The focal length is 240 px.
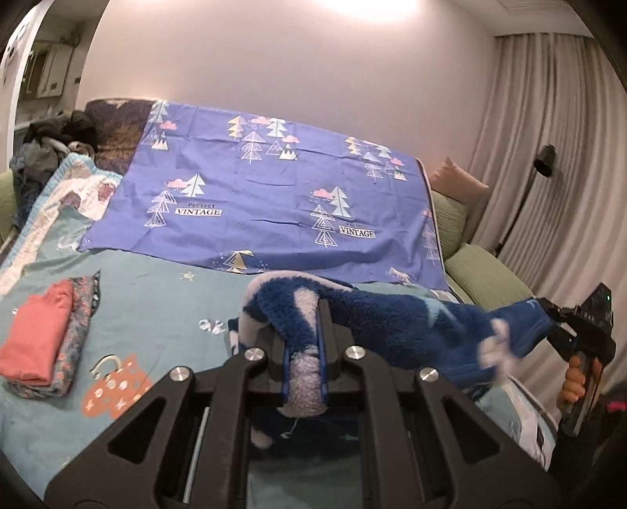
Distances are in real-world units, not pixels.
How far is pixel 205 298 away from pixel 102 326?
229 millimetres

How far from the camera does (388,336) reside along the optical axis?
0.366 feet

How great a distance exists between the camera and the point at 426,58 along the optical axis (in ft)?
3.27

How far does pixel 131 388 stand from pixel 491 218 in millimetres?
1734

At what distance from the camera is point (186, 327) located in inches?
14.03

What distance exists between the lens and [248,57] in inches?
35.64

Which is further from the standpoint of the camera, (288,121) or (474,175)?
(474,175)

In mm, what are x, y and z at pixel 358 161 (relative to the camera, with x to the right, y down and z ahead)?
(270, -429, 1112)

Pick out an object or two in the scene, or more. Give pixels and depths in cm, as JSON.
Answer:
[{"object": "purple tree-print sheet", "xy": [274, 196], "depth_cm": 88.1}, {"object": "teal printed bedspread", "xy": [165, 298], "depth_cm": 40.5}]

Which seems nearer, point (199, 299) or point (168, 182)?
point (199, 299)

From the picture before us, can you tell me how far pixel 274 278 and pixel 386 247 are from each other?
887mm

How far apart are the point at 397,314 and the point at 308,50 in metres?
1.34

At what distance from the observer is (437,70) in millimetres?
1035

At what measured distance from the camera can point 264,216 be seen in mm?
808

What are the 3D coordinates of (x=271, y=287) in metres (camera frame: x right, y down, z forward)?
(-0.015, 0.018, 0.113)

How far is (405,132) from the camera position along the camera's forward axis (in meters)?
1.22

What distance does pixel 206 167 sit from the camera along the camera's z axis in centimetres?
89.0
